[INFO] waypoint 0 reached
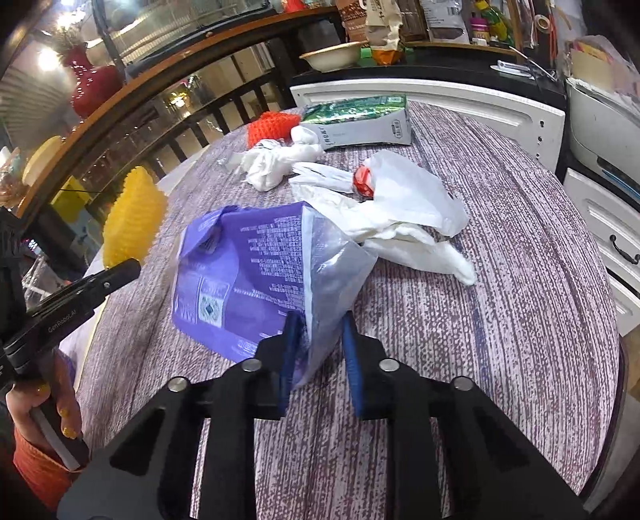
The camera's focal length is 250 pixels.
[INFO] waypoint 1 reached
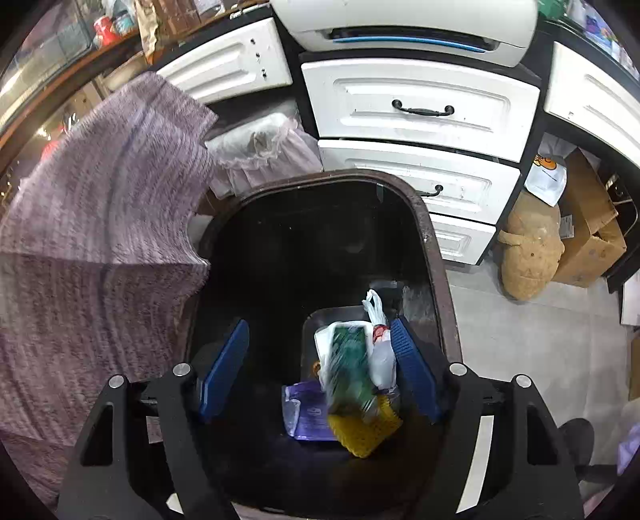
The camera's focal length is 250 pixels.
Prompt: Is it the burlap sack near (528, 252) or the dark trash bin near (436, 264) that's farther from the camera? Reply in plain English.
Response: Seen from the camera, of the burlap sack near (528, 252) and the dark trash bin near (436, 264) the further one is the burlap sack.

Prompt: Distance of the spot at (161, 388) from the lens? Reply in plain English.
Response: Measured from the camera, the spot at (161, 388) is 5.9 cm away.

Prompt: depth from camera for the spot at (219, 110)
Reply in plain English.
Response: The spot at (219, 110) sits 55.0 cm from the camera.

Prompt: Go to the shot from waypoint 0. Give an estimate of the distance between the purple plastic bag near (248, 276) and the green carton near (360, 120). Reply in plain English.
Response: The vector from the purple plastic bag near (248, 276) to the green carton near (360, 120) has a length of 18.9 cm.

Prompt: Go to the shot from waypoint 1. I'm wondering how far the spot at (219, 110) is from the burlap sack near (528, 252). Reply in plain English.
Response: The vector from the burlap sack near (528, 252) to the spot at (219, 110) has a length of 92.3 cm.

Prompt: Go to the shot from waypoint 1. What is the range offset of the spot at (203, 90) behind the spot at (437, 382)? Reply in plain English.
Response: From the viewpoint, the spot at (203, 90) is farther than the spot at (437, 382) by approximately 35.3 cm.

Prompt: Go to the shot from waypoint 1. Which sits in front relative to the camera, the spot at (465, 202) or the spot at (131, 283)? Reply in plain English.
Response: Between the spot at (131, 283) and the spot at (465, 202), the nearer to the camera turns out to be the spot at (131, 283).

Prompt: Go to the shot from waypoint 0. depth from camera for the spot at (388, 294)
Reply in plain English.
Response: The spot at (388, 294) lies at roughly 13.9 cm from the camera.

